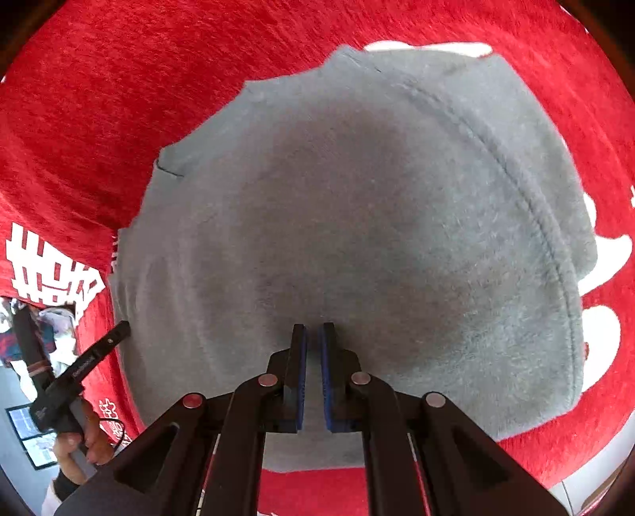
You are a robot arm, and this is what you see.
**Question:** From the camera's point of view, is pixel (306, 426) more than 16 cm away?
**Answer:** Nope.

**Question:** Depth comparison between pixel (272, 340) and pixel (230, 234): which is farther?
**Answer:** Pixel (230, 234).

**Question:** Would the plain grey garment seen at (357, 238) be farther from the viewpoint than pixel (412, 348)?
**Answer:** Yep.

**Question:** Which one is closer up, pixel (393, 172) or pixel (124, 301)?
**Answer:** Pixel (393, 172).

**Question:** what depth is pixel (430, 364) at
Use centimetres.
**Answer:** About 10.2 cm.

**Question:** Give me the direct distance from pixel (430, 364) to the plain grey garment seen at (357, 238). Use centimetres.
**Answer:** About 7.6 cm.

